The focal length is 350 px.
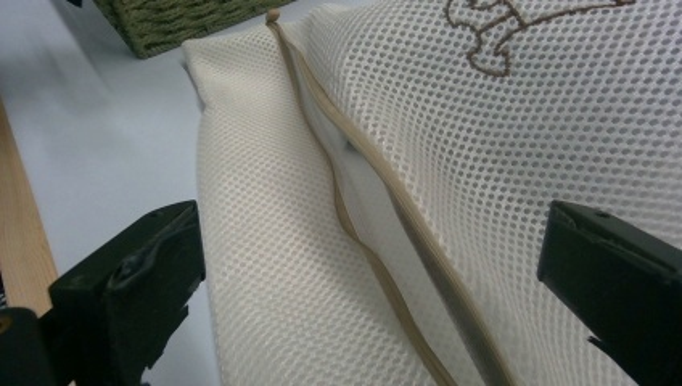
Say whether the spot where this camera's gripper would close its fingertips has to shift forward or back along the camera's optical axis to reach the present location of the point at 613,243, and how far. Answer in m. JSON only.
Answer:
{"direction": "back", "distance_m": 0.044}

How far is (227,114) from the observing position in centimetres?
23.6

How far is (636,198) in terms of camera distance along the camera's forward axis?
0.444 ft

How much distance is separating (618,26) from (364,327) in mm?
164

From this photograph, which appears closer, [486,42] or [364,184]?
[486,42]

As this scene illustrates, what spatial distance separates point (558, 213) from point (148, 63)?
32.0 cm

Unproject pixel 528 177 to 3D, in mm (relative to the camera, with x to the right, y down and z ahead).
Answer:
(83, -7, 153)

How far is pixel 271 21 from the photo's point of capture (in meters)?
0.313

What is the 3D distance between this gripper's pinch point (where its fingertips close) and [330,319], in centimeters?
6.8

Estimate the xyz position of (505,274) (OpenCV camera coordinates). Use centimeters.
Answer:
(7.2, 3.5, 15.1)

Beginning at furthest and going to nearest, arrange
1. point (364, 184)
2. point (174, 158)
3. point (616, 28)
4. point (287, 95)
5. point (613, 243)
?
point (287, 95) → point (174, 158) → point (364, 184) → point (616, 28) → point (613, 243)

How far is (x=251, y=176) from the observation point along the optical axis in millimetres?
207

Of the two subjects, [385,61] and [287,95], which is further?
[287,95]

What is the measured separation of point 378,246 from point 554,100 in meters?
0.103

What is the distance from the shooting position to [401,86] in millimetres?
161

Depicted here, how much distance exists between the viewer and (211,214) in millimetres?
192

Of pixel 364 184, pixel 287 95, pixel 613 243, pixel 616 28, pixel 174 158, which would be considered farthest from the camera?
pixel 287 95

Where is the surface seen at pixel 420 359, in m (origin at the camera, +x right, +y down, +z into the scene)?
(0.035, 0.071, 0.149)

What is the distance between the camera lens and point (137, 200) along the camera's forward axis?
0.210 m

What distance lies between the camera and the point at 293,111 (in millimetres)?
250

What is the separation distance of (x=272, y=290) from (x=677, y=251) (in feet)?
0.470

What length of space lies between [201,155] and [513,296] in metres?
0.189

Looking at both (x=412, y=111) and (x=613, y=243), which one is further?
(x=412, y=111)

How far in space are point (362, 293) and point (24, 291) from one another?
177mm

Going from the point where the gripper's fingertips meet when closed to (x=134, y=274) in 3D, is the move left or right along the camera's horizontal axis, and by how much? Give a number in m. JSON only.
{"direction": "left", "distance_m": 0.046}

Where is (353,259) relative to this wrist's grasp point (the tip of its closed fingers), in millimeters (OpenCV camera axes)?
(-2, 25, 65)

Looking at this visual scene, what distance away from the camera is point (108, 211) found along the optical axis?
20.7cm
